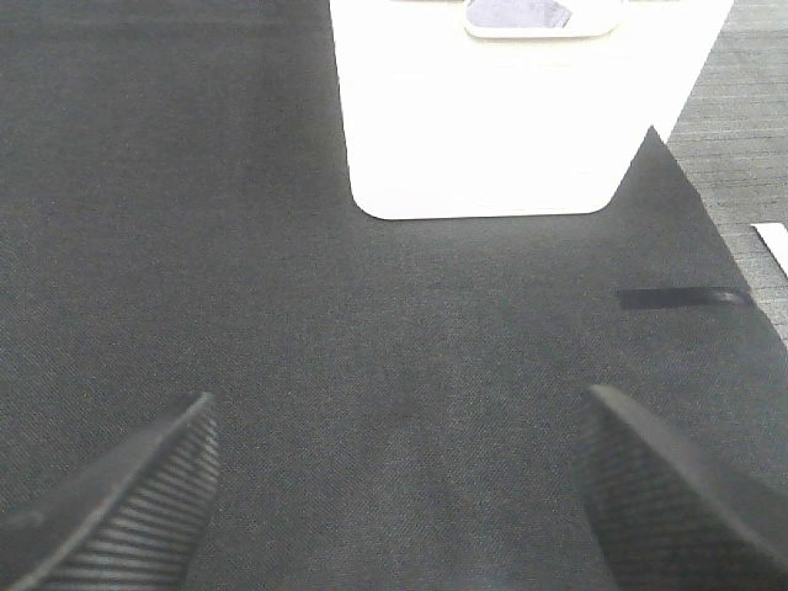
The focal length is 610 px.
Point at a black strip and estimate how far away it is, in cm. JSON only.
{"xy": [683, 297], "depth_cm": 45.2}
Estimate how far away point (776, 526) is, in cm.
7.2
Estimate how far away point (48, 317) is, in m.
0.418
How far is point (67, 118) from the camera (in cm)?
55.0
